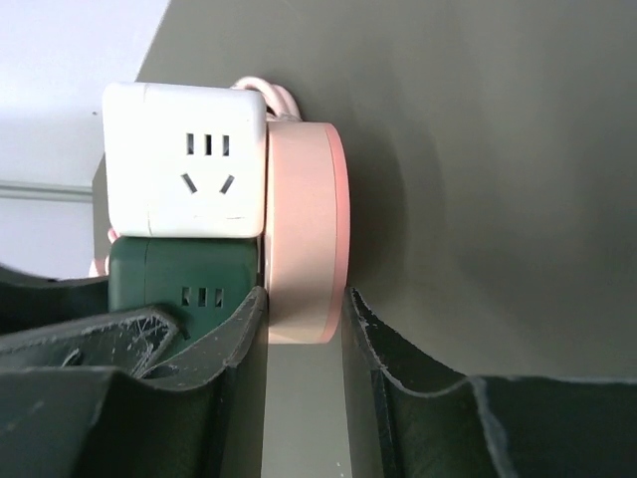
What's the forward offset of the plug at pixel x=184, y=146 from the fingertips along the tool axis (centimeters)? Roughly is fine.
4 cm.

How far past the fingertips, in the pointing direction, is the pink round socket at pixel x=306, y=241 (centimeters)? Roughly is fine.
1 cm.

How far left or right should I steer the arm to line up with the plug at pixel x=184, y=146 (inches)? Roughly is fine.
Left 2 in.

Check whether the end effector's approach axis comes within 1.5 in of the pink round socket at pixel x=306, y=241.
Yes.

